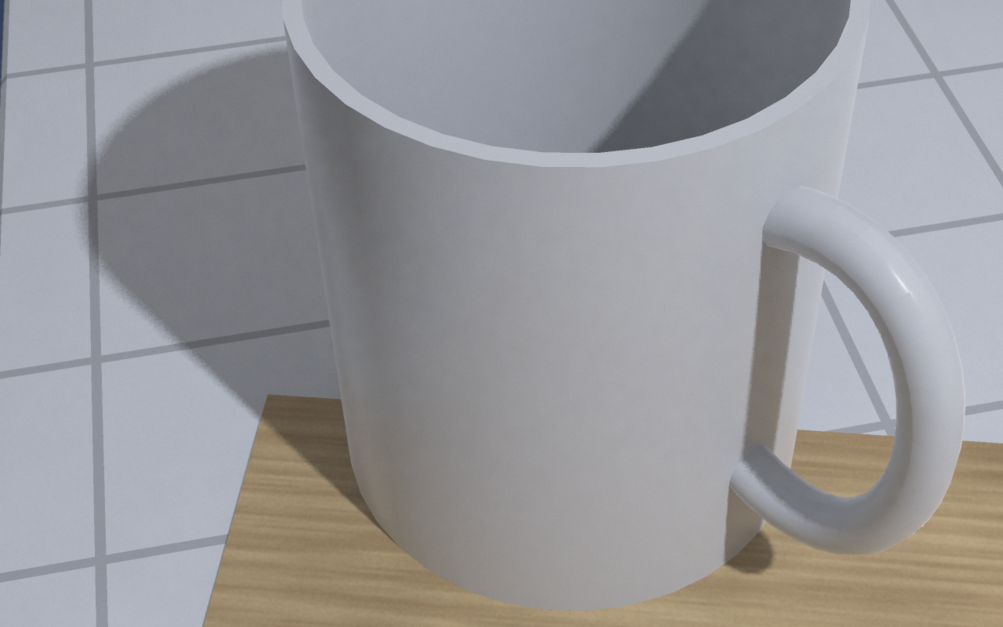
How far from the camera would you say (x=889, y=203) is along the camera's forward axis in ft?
1.211

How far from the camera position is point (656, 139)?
32.0 cm

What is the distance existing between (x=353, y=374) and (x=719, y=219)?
81 mm

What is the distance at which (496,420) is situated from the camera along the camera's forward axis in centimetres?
25.6

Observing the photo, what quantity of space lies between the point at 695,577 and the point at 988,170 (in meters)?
0.141

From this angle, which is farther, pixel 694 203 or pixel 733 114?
pixel 733 114

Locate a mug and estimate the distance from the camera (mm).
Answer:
[603,290], 231 mm

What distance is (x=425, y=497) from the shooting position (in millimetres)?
283

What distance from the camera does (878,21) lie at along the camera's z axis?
1.372ft

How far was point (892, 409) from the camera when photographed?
0.326 meters

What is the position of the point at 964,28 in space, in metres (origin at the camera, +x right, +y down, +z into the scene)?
(0.123, -0.075, 0.415)

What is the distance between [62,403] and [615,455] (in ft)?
0.439

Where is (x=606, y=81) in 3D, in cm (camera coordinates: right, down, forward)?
(2.1, -4.6, 31.3)

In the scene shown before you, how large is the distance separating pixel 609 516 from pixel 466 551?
30 mm

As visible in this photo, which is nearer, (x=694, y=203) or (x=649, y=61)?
(x=694, y=203)

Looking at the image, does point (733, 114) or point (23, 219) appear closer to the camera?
point (733, 114)

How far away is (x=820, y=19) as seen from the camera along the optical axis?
0.263 m

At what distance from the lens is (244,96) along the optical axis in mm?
403
